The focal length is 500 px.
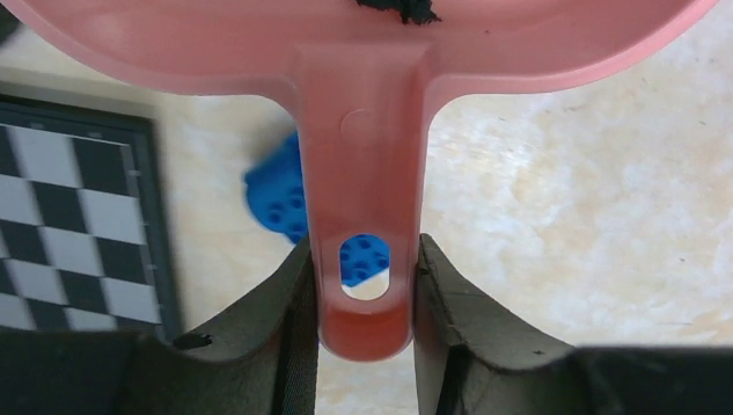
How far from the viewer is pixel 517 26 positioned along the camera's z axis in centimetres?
10.7

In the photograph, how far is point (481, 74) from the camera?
0.095 meters

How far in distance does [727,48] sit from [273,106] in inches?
8.59

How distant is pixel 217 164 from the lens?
0.298m

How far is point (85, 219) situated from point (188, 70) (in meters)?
0.263

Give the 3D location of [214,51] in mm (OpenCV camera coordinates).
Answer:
(-31, -32, 101)

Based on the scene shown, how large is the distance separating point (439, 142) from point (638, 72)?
3.91 inches

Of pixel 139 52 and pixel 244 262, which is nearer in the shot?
pixel 139 52

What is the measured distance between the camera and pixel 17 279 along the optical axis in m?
0.357

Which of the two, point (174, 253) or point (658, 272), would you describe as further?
point (174, 253)

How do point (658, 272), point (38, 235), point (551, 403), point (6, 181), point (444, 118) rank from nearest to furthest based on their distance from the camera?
point (551, 403) < point (444, 118) < point (658, 272) < point (6, 181) < point (38, 235)

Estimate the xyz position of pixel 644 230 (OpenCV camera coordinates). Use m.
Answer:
(0.152, 0.012, 0.272)

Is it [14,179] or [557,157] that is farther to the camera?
[14,179]

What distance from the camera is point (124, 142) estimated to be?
0.905ft

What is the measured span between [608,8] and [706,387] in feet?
0.292

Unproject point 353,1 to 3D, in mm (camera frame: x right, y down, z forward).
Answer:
(-3, -47, 113)

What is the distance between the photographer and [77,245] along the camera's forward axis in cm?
32.8

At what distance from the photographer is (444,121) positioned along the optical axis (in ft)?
0.847

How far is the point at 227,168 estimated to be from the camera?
0.979 feet

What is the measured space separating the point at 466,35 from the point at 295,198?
0.165 m

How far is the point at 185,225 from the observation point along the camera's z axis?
33.0 centimetres

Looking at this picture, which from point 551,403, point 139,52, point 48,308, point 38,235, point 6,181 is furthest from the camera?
point 48,308

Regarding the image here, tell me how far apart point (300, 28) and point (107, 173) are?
0.748ft
